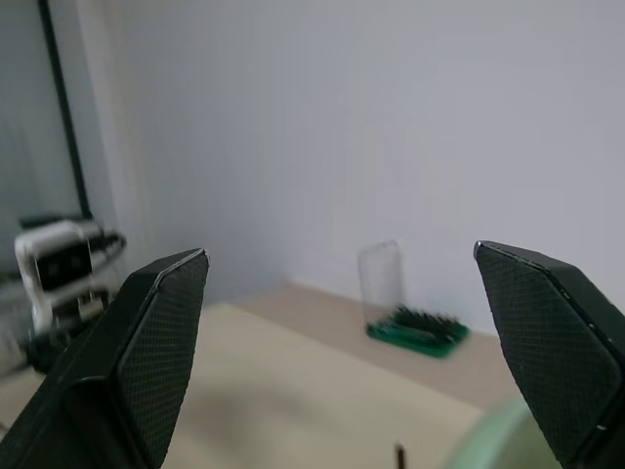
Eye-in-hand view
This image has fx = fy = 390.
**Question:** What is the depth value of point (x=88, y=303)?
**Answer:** roughly 0.298 m

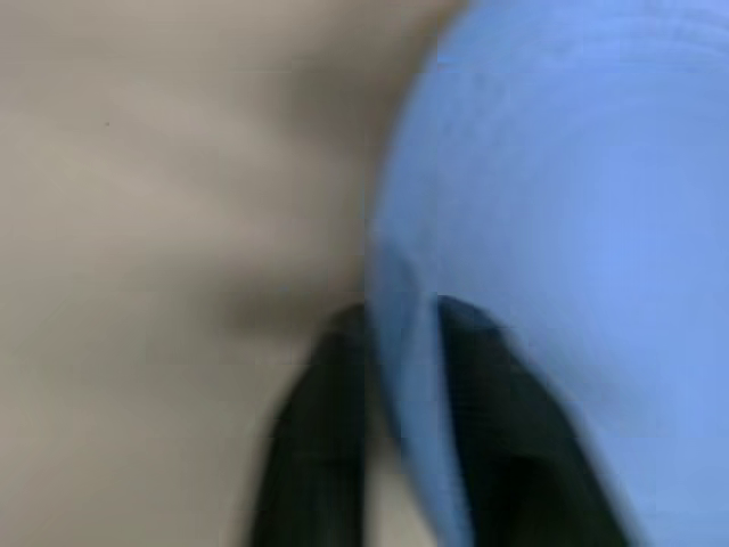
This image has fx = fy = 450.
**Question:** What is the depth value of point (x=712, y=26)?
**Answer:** roughly 0.128 m

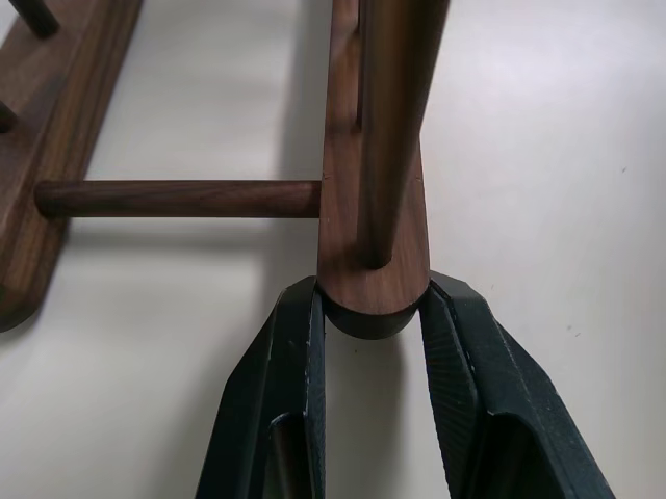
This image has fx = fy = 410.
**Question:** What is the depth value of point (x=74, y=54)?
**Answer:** roughly 0.137 m

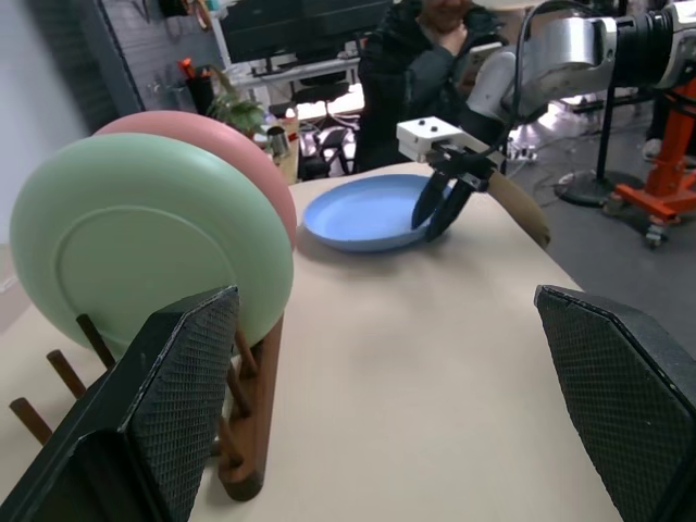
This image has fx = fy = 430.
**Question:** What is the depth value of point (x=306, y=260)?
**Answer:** roughly 0.494 m

